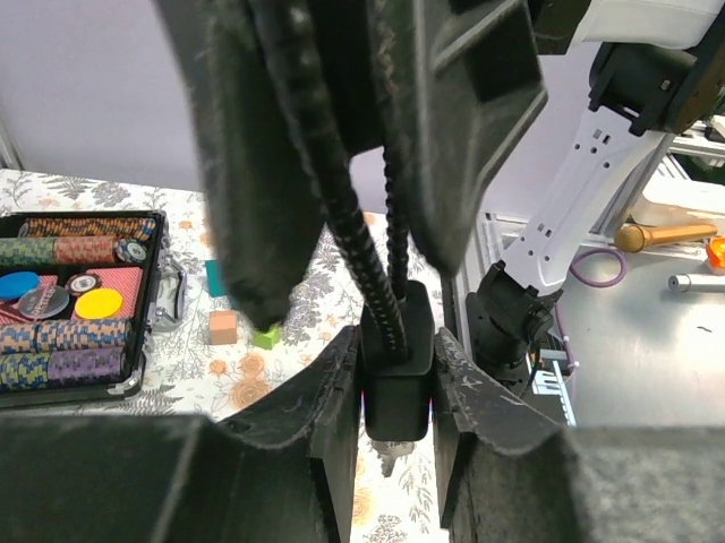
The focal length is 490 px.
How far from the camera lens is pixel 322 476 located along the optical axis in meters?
0.073

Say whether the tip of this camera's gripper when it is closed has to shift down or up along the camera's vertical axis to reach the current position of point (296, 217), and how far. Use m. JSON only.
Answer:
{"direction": "up", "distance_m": 0.030}

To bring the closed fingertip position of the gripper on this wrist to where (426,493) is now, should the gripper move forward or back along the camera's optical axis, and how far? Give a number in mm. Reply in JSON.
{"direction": "forward", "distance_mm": 350}

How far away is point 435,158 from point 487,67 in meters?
0.059

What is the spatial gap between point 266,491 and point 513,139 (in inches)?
3.50

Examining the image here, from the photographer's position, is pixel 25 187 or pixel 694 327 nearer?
pixel 694 327

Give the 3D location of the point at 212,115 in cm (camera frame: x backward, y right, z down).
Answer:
(-7.5, -2.2, -2.3)

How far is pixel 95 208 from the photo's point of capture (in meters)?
0.774

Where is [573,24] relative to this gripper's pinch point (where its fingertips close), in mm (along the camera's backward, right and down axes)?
(-83, 94, -143)

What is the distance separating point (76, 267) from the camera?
2.150 feet

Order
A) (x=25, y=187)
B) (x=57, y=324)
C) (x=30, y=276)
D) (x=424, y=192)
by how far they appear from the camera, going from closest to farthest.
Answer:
(x=424, y=192)
(x=57, y=324)
(x=30, y=276)
(x=25, y=187)

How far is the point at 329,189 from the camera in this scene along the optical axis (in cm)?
7.7

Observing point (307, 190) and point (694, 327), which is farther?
point (694, 327)

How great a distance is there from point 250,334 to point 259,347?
0.93 inches

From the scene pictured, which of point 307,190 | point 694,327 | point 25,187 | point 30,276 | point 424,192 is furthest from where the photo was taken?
point 25,187

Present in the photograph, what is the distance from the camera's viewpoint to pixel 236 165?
0.075 m

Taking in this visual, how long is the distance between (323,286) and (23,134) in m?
0.550

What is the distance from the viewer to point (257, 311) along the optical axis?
7.6cm

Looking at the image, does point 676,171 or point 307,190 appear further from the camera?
point 676,171

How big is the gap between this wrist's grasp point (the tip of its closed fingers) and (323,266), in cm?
58.6

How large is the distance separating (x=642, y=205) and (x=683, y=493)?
97.5 cm

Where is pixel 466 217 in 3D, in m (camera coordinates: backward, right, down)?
(-0.078, 0.017, -0.009)

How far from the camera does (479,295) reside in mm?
566

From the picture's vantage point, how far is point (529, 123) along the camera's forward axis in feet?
0.374

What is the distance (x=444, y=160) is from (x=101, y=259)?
0.678 metres

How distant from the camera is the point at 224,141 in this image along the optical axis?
0.075m

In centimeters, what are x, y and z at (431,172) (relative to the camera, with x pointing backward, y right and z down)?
(-6.8, 1.0, -1.4)
